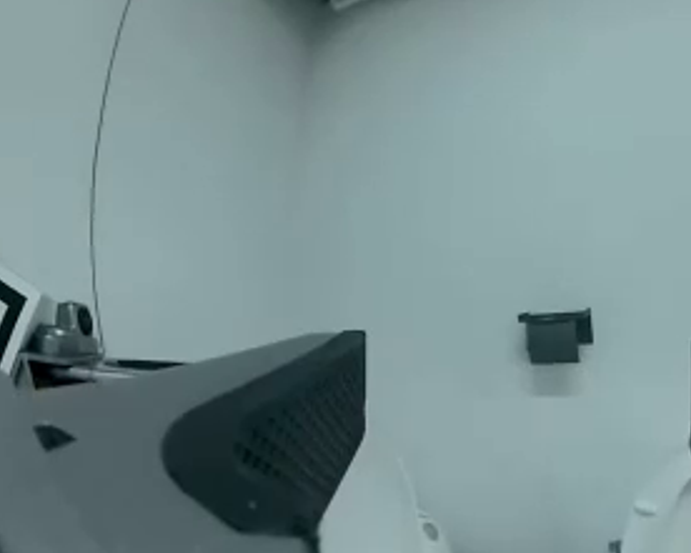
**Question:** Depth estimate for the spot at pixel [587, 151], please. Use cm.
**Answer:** 88.3 centimeters.

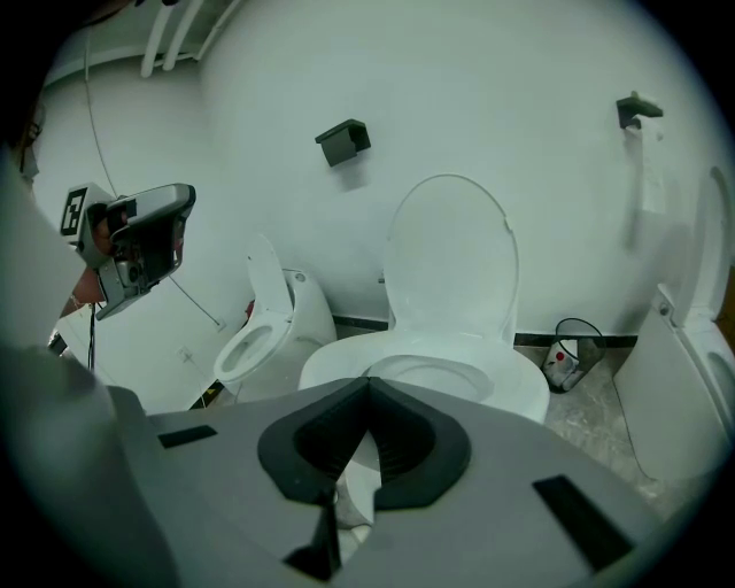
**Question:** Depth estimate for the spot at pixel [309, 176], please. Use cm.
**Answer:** 73.4 centimeters.

